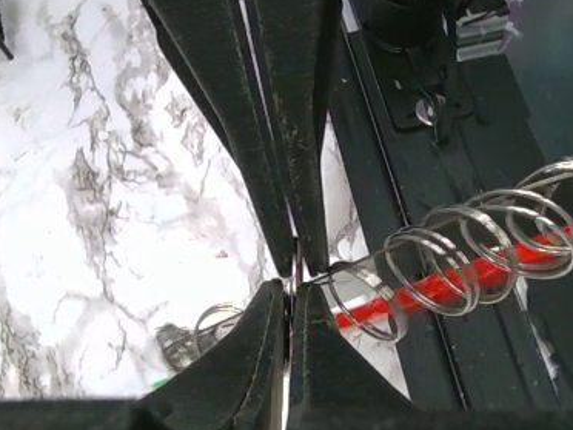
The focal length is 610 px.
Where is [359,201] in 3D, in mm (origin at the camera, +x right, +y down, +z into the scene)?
(58, -11, 476)

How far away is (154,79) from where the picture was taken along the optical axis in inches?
20.82

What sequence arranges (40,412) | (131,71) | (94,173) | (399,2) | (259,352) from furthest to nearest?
(131,71) > (94,173) > (399,2) > (259,352) > (40,412)

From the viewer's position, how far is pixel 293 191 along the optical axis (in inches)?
5.13

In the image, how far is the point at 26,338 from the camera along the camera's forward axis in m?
0.445

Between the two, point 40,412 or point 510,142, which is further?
point 510,142

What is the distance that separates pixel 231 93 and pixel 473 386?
0.358m

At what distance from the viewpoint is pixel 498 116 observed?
0.494 metres

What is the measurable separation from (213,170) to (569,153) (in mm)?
289

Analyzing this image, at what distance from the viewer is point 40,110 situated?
1.713 ft

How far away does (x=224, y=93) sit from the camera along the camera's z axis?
0.119 m

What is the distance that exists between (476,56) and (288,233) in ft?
1.448

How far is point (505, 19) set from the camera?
52.7 centimetres

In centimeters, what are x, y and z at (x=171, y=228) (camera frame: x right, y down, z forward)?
(-8.8, 1.1, 47.2)

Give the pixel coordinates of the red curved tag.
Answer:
(546, 248)

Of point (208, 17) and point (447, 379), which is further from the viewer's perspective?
point (447, 379)

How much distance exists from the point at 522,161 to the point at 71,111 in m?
0.377

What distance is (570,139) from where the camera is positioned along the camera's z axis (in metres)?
0.483
